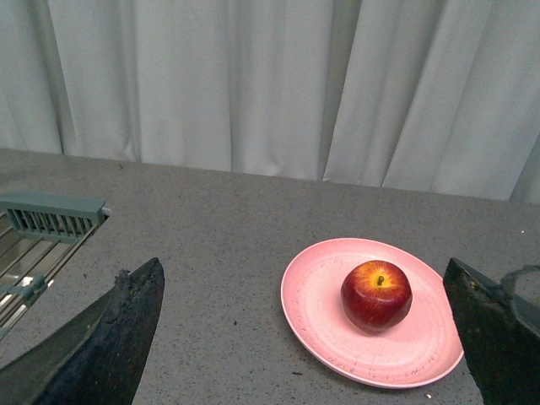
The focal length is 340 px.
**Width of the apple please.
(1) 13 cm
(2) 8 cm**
2

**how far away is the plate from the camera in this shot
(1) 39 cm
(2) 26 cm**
1

